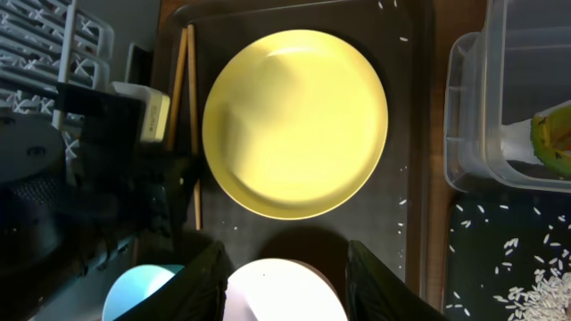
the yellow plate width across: 7.5in
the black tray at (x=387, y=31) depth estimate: 10.9in
